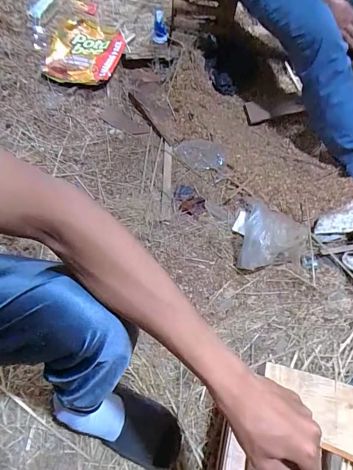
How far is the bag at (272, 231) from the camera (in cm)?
86.9
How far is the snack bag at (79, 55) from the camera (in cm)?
106.5
